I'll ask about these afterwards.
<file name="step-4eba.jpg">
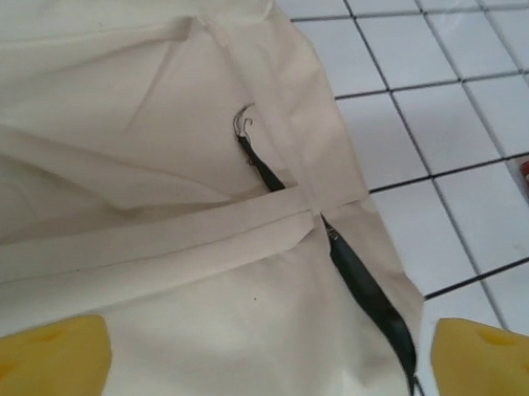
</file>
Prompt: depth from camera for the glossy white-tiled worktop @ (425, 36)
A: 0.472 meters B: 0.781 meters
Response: A

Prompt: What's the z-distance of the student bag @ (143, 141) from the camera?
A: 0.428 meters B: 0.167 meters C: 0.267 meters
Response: C

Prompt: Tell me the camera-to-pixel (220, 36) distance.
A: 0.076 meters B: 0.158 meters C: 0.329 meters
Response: C

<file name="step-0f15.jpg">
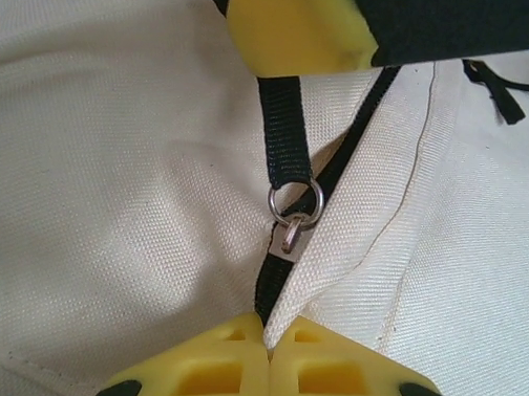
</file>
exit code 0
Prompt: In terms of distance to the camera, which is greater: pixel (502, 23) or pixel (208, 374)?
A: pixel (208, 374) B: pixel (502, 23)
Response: A

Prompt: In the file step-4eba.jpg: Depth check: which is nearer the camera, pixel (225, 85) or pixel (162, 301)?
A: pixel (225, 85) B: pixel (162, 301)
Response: B

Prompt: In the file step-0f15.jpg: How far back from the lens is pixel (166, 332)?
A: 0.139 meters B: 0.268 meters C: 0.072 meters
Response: A

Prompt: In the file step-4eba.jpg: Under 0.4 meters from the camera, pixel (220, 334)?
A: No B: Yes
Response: B

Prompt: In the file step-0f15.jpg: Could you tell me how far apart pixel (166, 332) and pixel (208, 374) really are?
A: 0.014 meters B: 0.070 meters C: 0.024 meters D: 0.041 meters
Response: B

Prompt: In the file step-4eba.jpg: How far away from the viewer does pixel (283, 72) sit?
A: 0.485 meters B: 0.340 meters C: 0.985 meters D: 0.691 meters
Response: B

